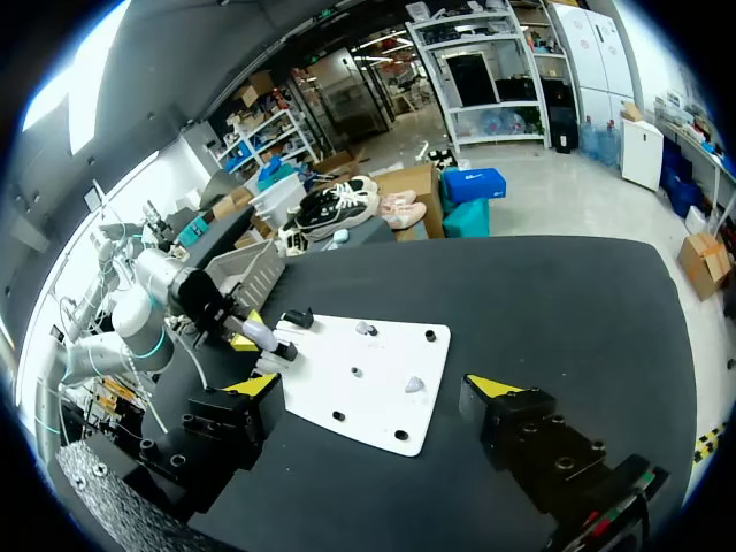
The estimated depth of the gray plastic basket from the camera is 47.0 centimeters.
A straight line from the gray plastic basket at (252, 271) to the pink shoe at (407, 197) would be 73.6 centimeters long.
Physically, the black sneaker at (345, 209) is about 28.8 centimeters in length.
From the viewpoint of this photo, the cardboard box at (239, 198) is 208.2 centimeters away.
